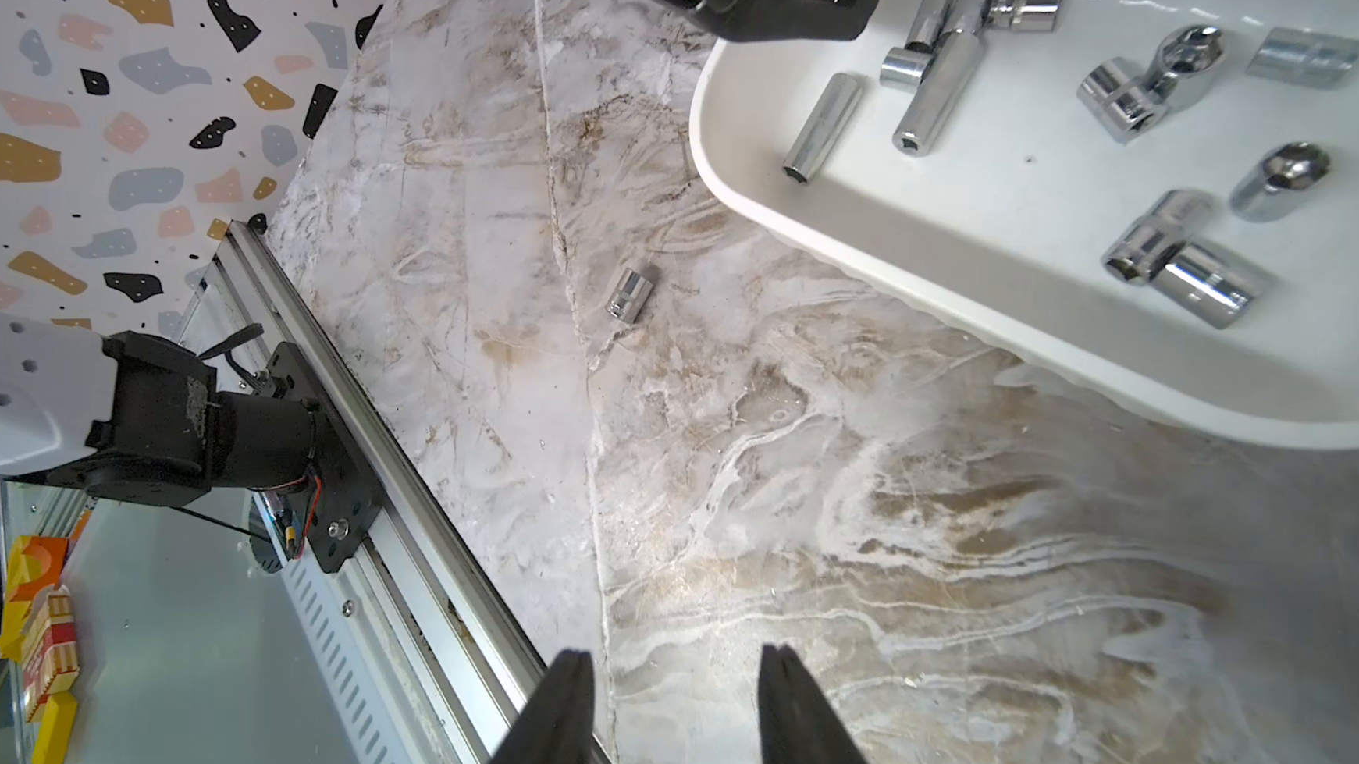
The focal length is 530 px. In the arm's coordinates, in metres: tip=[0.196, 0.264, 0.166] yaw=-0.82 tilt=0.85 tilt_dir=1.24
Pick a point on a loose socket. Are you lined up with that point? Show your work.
Loose socket: pixel (629, 294)
Where the gripper would land if lowered vertically: (849, 592)
Offset right in the picture ≈ -0.103 m
Offset up in the picture ≈ 0.140 m
Picture right, in the arm's axes = (cos(yaw), sin(yaw)) = (cos(-0.82), sin(-0.82)) = (0.682, -0.731)
Picture up, in the arm's axes = (-sin(yaw), cos(yaw)) = (0.731, 0.682)
Move = offset right · picture right + offset up · picture up = -0.103 · (0.682, -0.731) + 0.140 · (0.731, 0.682) = (0.032, 0.171) m
Target = tip + move = (0.196, 0.264) + (0.032, 0.171) = (0.228, 0.435) m
Length of the move = √(0.032² + 0.171²) = 0.174 m
Lined up (within 0.02 m)? 0.174 ≥ 0.02, so no
